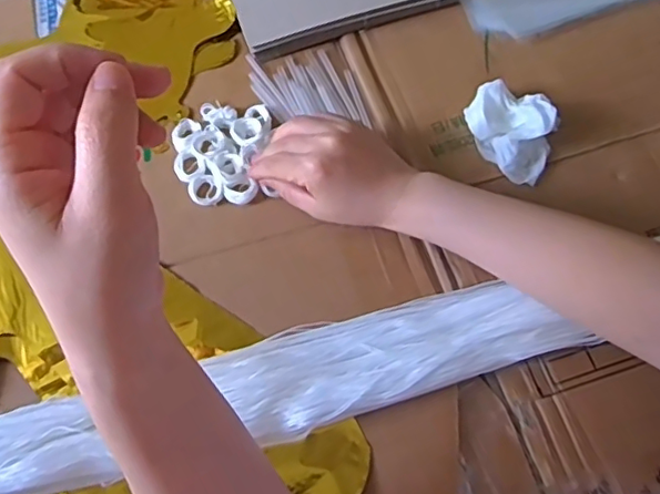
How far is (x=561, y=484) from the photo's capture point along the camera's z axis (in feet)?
1.391

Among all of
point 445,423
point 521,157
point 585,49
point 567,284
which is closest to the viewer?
point 567,284

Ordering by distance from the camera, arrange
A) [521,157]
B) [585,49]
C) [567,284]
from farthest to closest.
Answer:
[585,49], [521,157], [567,284]

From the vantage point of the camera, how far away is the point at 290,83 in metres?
0.541

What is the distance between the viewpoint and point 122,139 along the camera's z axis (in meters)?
0.210

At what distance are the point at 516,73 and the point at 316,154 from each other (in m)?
0.225

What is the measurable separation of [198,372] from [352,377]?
0.167 meters

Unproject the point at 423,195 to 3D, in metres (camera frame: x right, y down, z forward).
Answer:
(0.066, -0.037, 0.448)

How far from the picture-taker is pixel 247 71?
547 millimetres

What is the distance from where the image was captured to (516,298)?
1.482 ft

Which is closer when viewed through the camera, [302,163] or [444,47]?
[302,163]

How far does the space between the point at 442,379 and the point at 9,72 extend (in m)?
0.323

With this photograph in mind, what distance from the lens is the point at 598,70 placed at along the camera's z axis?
553mm

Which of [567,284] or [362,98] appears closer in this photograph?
[567,284]

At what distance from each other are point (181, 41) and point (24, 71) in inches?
15.02

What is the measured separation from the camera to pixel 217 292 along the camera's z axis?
462 mm

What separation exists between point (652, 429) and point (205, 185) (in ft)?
1.205

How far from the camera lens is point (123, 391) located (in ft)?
0.785

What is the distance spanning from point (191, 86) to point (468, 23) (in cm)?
25.4

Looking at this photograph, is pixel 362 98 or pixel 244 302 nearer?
pixel 244 302

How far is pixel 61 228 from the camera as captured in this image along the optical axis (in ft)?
0.684

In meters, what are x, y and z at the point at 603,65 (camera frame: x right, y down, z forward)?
(0.238, -0.158, 0.554)

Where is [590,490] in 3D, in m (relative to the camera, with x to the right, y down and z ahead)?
(0.173, 0.161, 0.423)
